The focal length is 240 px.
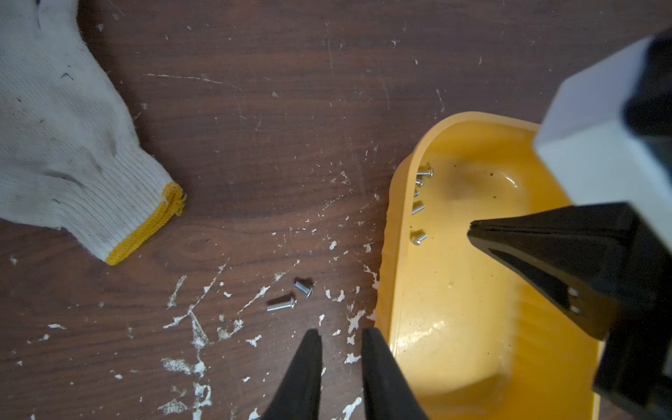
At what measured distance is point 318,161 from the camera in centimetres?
20.4

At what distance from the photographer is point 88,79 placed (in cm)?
16.5

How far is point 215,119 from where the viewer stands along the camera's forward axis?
19.1 centimetres

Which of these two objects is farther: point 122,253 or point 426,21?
point 426,21

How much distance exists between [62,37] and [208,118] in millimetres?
95

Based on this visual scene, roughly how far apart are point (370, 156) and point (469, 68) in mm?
131

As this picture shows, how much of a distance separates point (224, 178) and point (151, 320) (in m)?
0.117

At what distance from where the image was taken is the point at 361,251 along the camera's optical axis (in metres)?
0.209

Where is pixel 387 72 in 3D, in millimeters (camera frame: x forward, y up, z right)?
(216, 115, 45)

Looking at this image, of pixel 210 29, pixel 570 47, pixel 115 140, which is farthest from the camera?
pixel 570 47

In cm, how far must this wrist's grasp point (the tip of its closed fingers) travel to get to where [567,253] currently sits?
10.4

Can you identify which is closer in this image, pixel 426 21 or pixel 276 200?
pixel 276 200

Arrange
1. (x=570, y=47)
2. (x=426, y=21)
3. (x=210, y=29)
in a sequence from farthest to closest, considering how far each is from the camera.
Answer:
(x=570, y=47)
(x=426, y=21)
(x=210, y=29)

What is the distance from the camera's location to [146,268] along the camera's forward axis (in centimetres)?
18.2

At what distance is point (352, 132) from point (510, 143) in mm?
125

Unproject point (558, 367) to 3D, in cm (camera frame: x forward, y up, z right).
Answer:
(19.3, -12.3, 18.0)

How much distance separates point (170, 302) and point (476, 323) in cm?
26.7

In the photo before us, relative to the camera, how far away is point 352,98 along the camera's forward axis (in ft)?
0.689

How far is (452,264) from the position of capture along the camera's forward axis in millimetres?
222

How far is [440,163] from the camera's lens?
0.221m

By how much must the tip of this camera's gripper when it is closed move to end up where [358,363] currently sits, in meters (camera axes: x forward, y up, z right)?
(0.112, -0.078, 0.017)

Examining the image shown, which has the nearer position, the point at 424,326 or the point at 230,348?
the point at 230,348

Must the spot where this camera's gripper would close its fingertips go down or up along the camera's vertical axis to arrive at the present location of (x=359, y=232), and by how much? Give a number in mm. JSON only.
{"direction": "up", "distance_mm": 29}

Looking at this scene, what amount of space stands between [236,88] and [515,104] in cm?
26.7

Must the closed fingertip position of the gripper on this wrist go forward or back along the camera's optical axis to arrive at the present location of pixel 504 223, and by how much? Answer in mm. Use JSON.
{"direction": "forward", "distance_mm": 40}

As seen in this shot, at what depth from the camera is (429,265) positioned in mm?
218

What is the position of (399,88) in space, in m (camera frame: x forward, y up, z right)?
(0.217, 0.102, 0.056)
